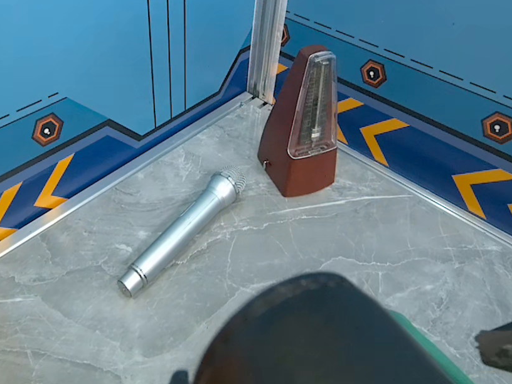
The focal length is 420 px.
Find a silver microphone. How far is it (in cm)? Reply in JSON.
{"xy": [228, 182], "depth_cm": 60.8}
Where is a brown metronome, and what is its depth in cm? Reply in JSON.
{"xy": [299, 150], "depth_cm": 62.1}
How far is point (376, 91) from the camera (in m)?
0.73
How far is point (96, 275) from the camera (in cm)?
53.9
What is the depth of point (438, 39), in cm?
62.6
